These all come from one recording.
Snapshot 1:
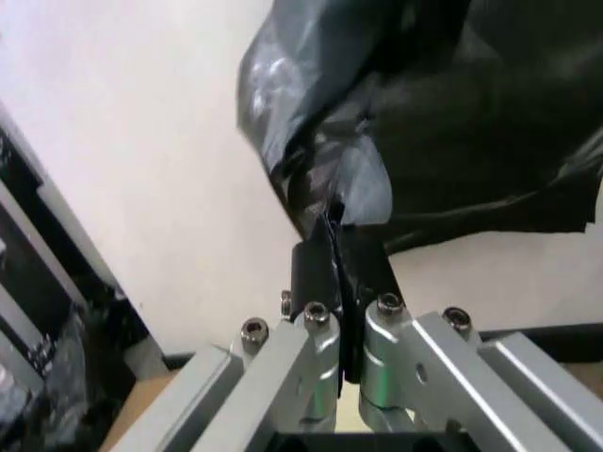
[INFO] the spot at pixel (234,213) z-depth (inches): 20.3
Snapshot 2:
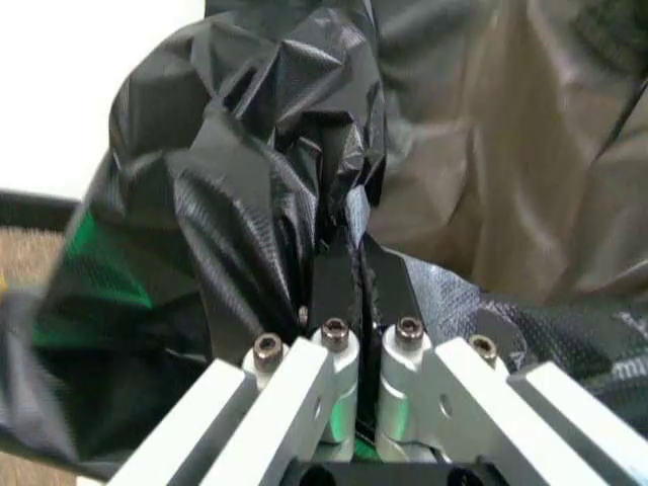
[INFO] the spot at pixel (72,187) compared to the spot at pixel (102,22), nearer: spot at pixel (102,22)
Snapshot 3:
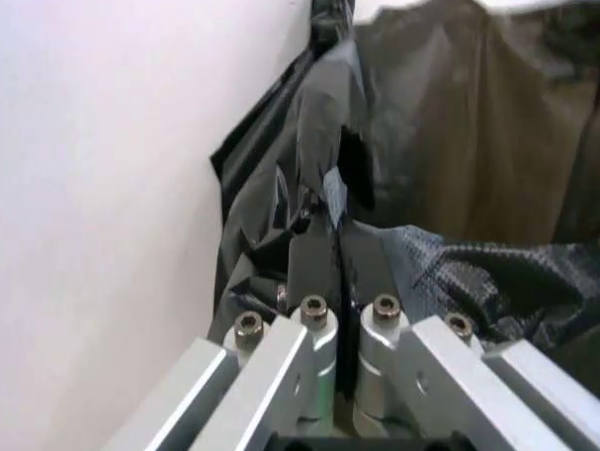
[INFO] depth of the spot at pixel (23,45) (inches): 10.6
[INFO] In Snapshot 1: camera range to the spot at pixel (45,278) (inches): 39.6
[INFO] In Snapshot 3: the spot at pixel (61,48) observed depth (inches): 11.1
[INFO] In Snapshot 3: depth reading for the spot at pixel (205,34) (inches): 12.8
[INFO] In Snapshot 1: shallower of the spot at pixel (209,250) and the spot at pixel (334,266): spot at pixel (334,266)
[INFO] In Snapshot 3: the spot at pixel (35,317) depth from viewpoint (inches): 13.6
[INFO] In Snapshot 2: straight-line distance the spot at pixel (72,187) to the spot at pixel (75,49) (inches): 5.1
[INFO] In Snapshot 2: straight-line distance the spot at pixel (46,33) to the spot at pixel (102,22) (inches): 2.0
